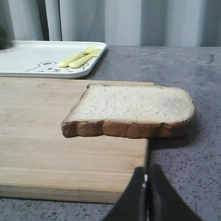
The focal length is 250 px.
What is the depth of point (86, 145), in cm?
24.3
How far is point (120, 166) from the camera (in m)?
0.215
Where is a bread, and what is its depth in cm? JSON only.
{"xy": [132, 111], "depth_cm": 27.0}
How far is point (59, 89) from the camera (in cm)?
36.6
